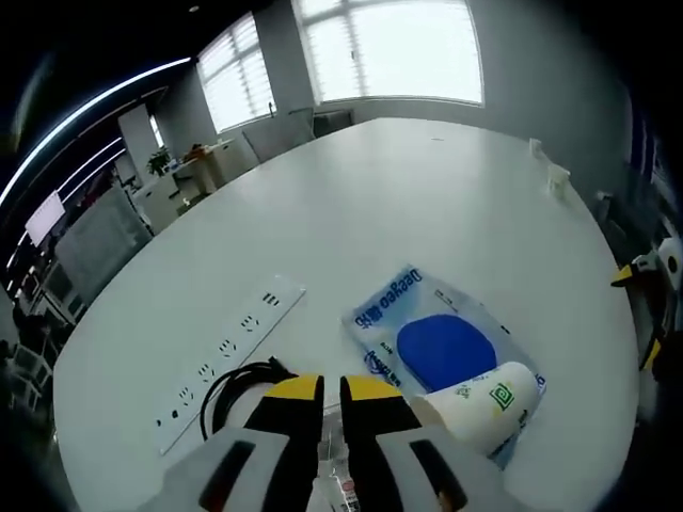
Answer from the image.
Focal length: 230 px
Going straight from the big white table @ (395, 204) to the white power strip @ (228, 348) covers 0.358 meters.
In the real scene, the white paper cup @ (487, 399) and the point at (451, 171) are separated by 0.555 meters, point to point.
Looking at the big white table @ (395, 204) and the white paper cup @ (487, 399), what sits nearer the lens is the white paper cup.
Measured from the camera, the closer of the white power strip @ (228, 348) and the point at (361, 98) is the white power strip @ (228, 348).
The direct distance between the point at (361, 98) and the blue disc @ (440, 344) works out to 2.308 meters.
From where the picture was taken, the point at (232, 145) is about 2.431 meters away.
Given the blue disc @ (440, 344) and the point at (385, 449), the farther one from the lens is the blue disc @ (440, 344).
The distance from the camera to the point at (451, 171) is 0.487 meters.
